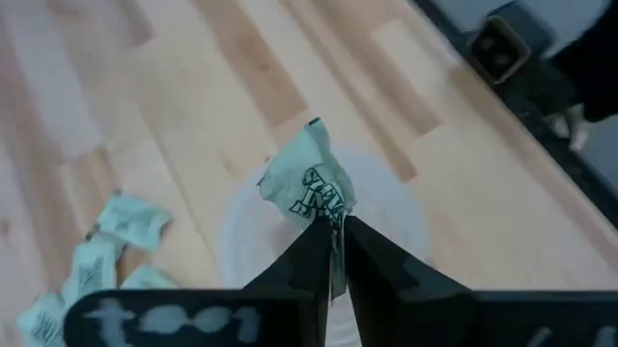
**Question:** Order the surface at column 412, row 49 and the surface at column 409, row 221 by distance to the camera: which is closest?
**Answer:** the surface at column 409, row 221

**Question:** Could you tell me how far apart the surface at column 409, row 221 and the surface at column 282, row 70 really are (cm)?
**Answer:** 17.7 cm

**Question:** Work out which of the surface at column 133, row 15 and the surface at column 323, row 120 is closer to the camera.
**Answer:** the surface at column 323, row 120

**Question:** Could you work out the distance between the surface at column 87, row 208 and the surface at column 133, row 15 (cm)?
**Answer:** 20.4 cm

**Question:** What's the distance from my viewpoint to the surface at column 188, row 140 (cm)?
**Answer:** 27.8 cm

